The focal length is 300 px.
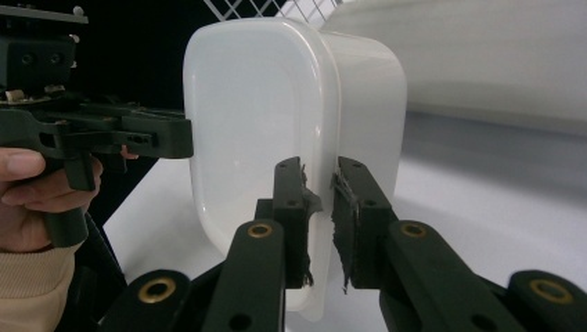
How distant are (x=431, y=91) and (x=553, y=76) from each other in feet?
0.24

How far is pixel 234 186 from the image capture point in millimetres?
178

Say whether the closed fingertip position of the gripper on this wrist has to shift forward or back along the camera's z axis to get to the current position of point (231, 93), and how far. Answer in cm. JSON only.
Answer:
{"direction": "forward", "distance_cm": 4.6}

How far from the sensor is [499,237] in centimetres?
17.2

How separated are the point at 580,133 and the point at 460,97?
0.07 meters

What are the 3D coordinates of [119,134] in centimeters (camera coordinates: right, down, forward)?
(-10.2, -1.8, 17.7)

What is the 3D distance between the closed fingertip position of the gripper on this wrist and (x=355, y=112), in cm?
3.6

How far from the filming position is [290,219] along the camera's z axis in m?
0.07

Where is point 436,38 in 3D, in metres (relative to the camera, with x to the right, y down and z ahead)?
(0.129, -0.115, 0.268)

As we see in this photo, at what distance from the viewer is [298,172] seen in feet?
0.31

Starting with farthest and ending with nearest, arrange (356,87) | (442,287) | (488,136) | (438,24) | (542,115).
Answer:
(438,24), (488,136), (542,115), (356,87), (442,287)

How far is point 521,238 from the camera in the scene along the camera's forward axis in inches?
6.53

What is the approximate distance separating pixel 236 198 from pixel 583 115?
0.667 feet

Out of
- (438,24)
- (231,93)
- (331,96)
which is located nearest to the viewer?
(331,96)

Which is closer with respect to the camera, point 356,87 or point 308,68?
point 308,68

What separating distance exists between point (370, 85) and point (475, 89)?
131 mm

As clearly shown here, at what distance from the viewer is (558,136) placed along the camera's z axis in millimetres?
182

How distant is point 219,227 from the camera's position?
193 mm

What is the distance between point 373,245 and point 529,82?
198 millimetres

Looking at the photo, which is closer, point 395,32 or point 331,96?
point 331,96

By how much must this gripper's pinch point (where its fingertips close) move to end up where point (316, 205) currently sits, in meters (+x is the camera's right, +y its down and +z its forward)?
(-0.001, 0.007, -0.010)

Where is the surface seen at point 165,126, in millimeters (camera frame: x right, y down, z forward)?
(-74, -23, 175)

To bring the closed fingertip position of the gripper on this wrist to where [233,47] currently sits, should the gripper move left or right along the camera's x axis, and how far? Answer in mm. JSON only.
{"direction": "left", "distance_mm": 37}

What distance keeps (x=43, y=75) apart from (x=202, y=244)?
19.6 centimetres

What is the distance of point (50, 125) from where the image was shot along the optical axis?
0.16 m

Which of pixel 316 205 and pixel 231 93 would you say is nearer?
pixel 316 205

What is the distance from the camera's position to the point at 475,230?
0.18 m
